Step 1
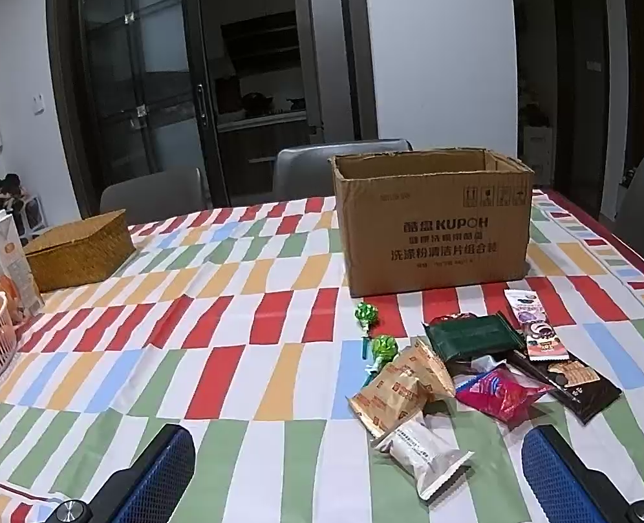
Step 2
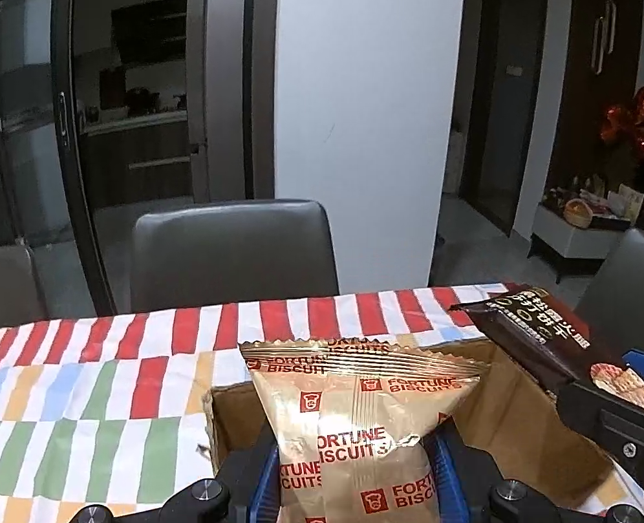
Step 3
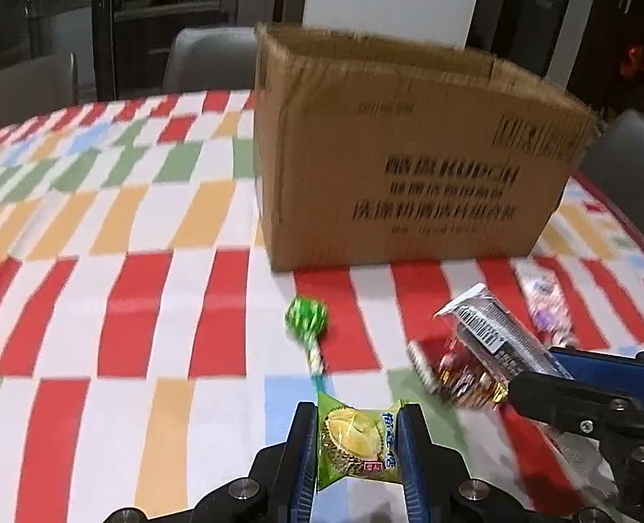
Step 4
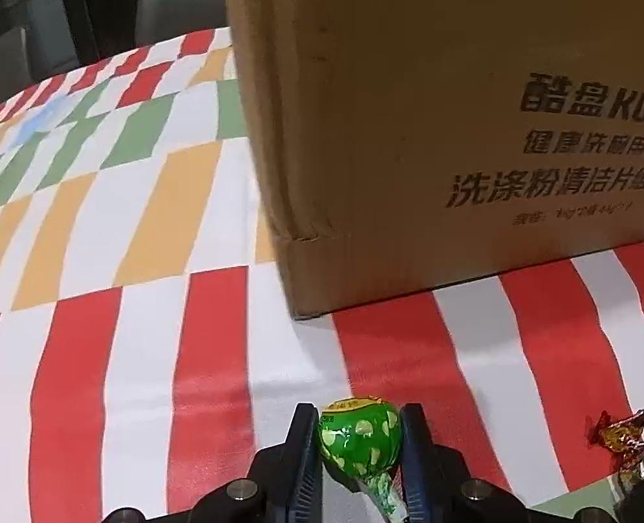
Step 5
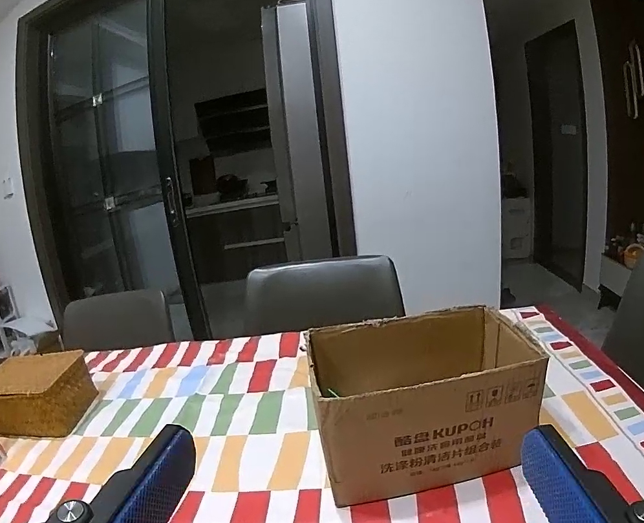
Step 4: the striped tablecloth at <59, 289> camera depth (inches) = 6.7
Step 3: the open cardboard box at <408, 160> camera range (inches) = 9.4
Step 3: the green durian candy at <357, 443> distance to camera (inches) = 4.0
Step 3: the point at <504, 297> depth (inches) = 11.4
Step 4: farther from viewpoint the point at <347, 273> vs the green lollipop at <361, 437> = point at <347, 273>
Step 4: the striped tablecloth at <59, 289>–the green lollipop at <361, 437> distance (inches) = 6.5
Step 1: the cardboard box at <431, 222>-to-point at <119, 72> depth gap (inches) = 48.1
